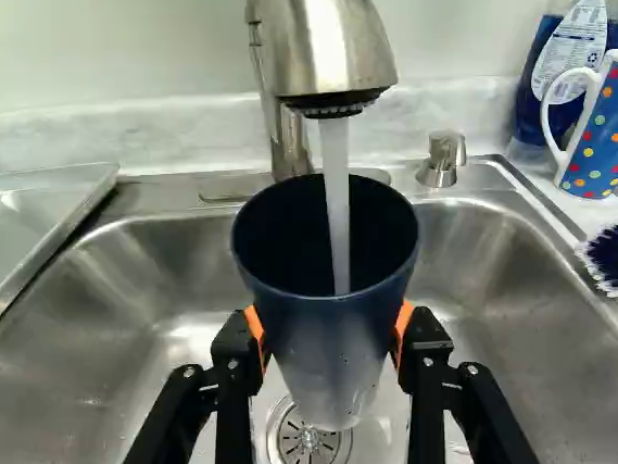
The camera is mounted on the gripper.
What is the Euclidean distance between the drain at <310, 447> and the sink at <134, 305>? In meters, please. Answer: 0.306 m
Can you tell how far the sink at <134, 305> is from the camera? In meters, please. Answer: Close to 0.373 m.
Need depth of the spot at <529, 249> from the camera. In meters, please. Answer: The depth is 0.259 m.
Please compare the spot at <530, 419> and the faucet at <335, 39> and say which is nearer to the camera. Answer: That's the faucet at <335, 39>.
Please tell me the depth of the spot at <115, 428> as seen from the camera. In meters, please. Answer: It's 0.323 m away.
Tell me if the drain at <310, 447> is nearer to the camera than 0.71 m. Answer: yes
